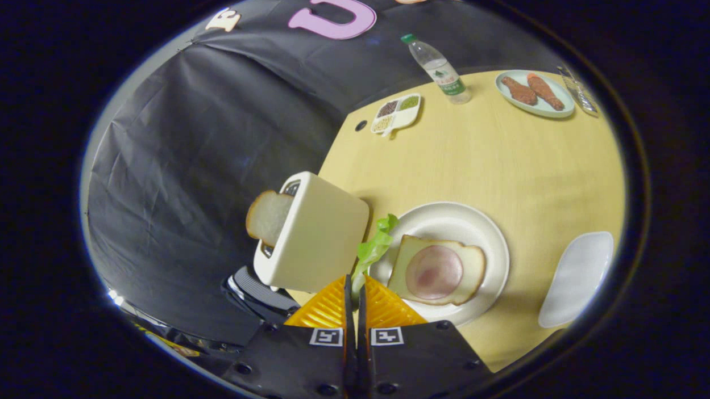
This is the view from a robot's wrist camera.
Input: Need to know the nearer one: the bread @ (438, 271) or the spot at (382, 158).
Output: The bread @ (438, 271)
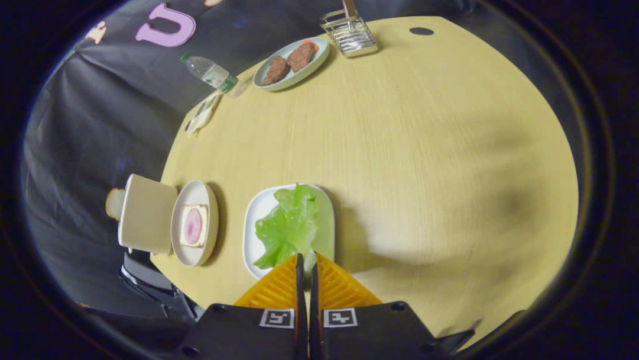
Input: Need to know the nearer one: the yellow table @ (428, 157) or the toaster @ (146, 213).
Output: The yellow table
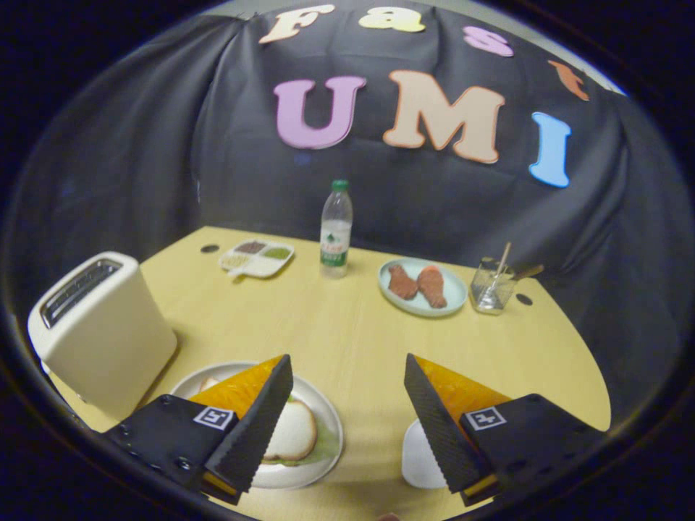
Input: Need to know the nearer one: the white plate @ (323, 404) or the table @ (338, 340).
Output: The white plate
